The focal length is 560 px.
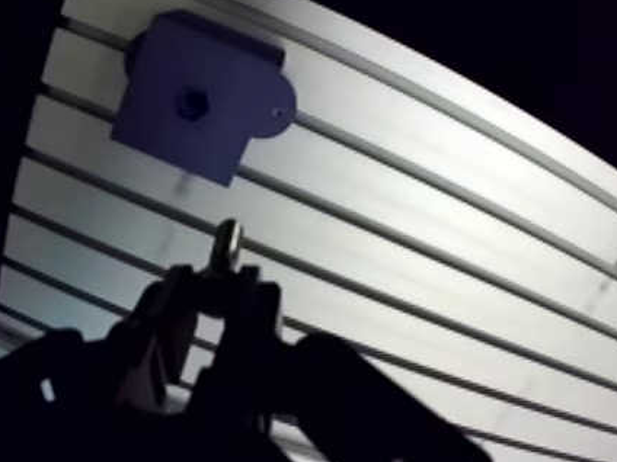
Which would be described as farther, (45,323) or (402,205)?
(45,323)

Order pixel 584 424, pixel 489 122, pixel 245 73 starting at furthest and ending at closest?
1. pixel 584 424
2. pixel 489 122
3. pixel 245 73

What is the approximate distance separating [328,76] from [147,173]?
0.464 feet

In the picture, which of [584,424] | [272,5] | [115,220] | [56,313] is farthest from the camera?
[584,424]

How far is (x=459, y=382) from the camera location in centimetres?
47.1

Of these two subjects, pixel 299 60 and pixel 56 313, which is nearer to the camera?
pixel 299 60

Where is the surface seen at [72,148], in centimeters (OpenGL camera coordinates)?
(-16.9, 5.9, -37.0)

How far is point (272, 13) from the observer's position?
1.102 feet

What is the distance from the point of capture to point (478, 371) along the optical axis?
45.8cm

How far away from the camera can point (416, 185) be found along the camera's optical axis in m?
0.39

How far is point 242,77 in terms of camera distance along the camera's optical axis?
0.28 metres

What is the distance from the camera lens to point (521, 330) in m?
0.44

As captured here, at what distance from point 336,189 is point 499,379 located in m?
0.23

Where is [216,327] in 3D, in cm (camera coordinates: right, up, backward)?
(-7.3, -7.6, -43.1)

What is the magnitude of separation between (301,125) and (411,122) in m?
0.07

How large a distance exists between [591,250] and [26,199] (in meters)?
0.44

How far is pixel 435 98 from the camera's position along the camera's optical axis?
0.37 meters

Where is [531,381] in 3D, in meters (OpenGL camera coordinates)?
(0.203, -0.137, -0.466)

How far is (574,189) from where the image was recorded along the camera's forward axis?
1.269 ft

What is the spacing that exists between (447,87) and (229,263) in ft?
0.77

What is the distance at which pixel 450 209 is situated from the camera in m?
0.39

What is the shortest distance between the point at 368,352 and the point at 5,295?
31.2cm

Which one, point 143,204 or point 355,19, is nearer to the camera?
point 355,19
